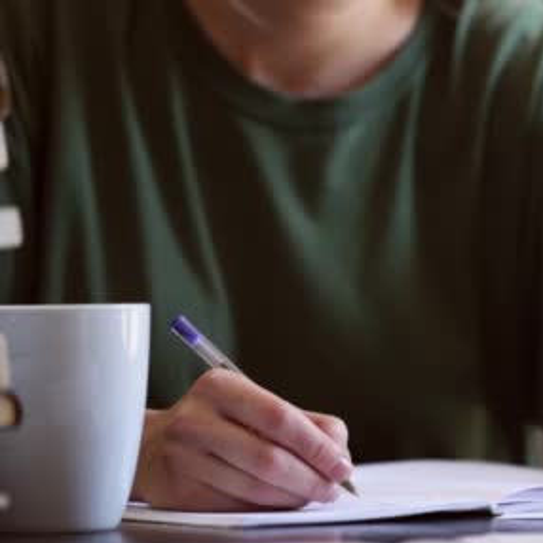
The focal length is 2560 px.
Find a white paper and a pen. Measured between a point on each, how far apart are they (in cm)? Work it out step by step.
White paper: pixel (409, 494), depth ≈ 143.5 cm
Pen: pixel (217, 359), depth ≈ 143.8 cm
Difference across the image ≈ 13.2 cm
Depth difference = 143.8 − 143.5 = 0.3 cm
Distance = √(difference across the image² + depth difference²) = √(13.2² + 0.3²) = 13.2 cm
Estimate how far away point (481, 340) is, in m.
2.018
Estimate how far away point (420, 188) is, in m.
2.005
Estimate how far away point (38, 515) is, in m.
1.301
